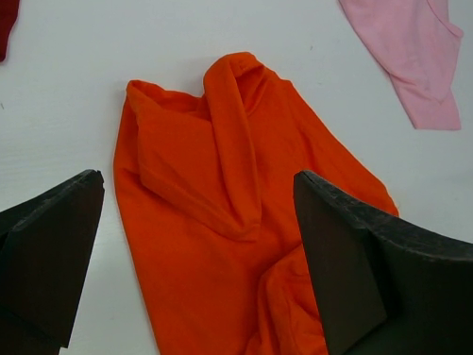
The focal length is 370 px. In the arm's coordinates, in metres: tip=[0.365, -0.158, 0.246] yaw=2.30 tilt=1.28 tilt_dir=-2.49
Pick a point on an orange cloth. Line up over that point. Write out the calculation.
Orange cloth: pixel (207, 163)
Going straight down, the gripper lands at: (148, 236)
Error right in the image ≈ 0.051 m
Error up in the image ≈ 0.069 m
Image right, in the arm's axes = (cos(yaw), sin(yaw)) = (cos(2.30), sin(2.30)) = (-0.666, 0.746)
Image up, in the arm's axes = (-sin(yaw), cos(yaw)) = (-0.746, -0.666)
Move = error right × image right + error up × image up = 0.051 × (-0.666, 0.746) + 0.069 × (-0.746, -0.666) = (-0.085, -0.008) m
New position = tip + move = (0.365, -0.158) + (-0.085, -0.008) = (0.280, -0.166) m
Distance to move = √((-0.085)² + (-0.008)²) = 0.085 m
Lined up to begin with (within 0.02 m)? 0.085 ≥ 0.02, so no
